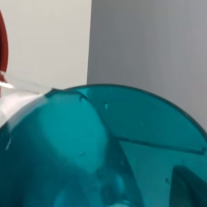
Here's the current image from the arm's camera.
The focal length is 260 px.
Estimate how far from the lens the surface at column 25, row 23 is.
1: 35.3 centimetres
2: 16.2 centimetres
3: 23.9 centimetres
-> 3: 23.9 centimetres
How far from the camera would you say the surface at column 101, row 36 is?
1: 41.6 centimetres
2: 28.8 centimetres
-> 1: 41.6 centimetres
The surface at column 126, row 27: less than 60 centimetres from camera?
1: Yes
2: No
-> 1: Yes
